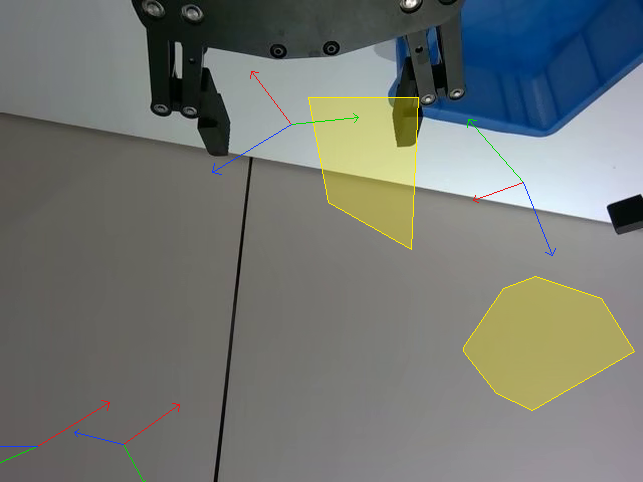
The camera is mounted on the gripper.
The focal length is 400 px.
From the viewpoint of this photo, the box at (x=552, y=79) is 39.3 cm away.
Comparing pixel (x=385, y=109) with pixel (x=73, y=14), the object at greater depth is pixel (x=385, y=109).
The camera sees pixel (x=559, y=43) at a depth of 37.8 cm.
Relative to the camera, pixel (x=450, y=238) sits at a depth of 63.0 cm.
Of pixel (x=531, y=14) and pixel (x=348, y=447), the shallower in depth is pixel (x=531, y=14).
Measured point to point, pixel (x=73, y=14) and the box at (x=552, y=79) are 46.8 cm apart.
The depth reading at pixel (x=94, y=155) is 51.3 cm.
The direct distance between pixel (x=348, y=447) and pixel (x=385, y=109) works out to 40.6 cm.
